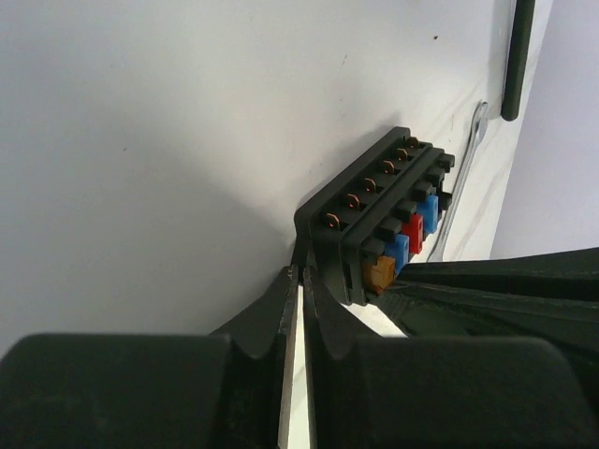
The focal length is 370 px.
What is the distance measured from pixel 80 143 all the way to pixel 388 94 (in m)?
0.147

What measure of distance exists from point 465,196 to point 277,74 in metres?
0.308

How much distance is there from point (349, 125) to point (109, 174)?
10.6 cm

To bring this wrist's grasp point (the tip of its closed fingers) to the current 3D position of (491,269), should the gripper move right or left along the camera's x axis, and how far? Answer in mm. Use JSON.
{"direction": "right", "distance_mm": 70}

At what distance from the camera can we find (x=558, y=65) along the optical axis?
0.508 metres

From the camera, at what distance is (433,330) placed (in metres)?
0.123

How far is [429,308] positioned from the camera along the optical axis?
12.0 centimetres

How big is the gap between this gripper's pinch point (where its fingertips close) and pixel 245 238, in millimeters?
30

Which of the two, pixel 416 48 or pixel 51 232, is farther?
pixel 416 48

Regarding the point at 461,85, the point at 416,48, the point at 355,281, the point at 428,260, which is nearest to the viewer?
the point at 355,281

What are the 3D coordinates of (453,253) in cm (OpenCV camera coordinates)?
(16.3, 2.8, 38.6)

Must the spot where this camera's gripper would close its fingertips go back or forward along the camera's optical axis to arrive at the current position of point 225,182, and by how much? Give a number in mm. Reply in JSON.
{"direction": "back", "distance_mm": 38}

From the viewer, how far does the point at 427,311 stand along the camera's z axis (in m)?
0.122

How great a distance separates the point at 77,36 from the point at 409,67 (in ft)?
0.543

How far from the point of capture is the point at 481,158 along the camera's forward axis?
385 millimetres

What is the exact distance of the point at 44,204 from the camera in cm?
7.5

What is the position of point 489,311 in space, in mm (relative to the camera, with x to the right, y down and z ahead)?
(55, 25, 105)

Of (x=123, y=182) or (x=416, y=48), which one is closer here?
(x=123, y=182)

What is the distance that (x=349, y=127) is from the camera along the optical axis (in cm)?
16.1

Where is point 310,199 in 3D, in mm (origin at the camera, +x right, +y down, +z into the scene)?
(4, -11, 150)

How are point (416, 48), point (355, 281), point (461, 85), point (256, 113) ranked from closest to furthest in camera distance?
1. point (256, 113)
2. point (355, 281)
3. point (416, 48)
4. point (461, 85)

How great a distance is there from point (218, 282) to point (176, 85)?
61mm

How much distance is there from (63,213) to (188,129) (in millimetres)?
37

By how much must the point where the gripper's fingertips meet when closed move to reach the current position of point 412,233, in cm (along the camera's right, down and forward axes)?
(5.5, -1.5, 0.8)

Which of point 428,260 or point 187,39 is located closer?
point 187,39

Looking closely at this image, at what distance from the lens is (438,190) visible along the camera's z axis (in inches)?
7.15

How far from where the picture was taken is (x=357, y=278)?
14.2 cm
